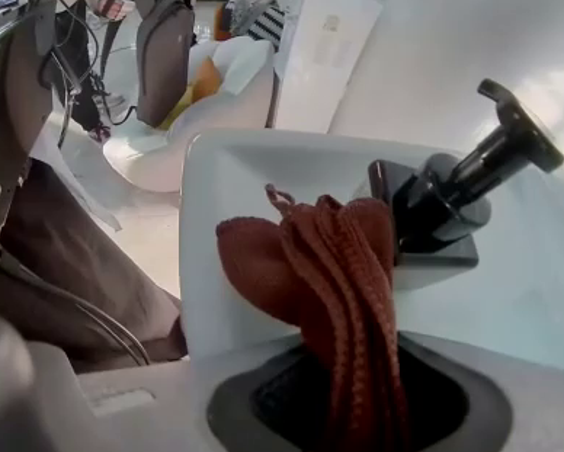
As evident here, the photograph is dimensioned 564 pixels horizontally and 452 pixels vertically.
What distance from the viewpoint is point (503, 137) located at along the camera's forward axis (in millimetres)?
60

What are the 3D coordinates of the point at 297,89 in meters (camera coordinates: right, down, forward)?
(0.037, -0.605, 0.898)

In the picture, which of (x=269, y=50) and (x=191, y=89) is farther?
(x=191, y=89)

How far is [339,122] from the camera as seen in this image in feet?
3.43

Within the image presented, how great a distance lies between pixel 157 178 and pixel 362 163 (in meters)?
0.96

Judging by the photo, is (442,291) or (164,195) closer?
(442,291)

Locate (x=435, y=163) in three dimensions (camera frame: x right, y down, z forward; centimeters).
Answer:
(7.8, -3.4, 9.3)

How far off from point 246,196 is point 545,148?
0.581ft

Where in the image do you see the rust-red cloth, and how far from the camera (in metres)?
[324,272], 0.086 metres

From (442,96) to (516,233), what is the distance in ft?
1.43

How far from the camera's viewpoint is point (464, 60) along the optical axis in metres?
0.33

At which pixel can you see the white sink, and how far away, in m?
(537, 294), 0.164 m

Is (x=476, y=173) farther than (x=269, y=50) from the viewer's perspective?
No

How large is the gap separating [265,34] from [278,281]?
153.1cm

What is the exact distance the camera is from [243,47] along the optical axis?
0.96 metres

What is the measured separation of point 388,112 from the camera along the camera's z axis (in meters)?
0.67

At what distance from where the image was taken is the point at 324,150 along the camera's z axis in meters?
0.17

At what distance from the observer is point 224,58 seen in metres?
1.03

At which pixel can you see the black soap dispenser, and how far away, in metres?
(452, 195), 0.088 metres

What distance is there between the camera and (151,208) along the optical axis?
104.7 centimetres
